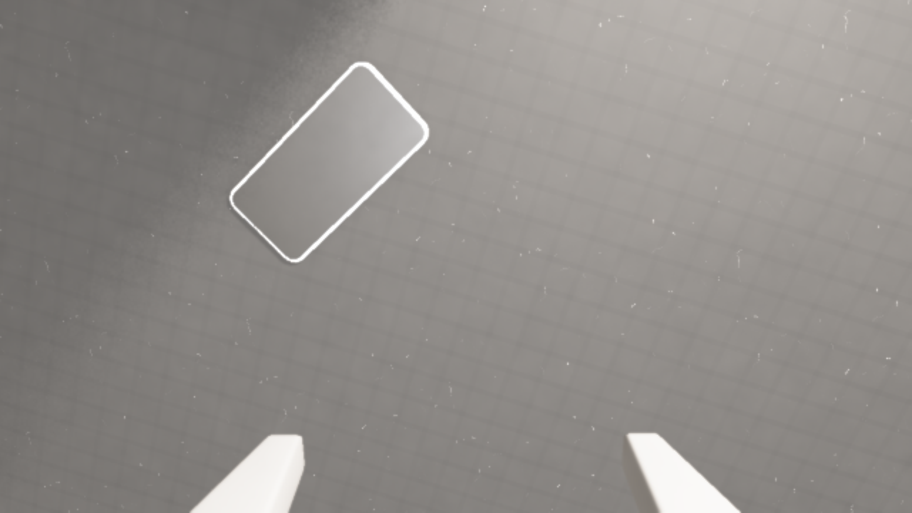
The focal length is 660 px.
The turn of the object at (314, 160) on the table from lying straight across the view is 43 deg.
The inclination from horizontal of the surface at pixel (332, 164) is 0 deg.
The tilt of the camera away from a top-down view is 18 deg.
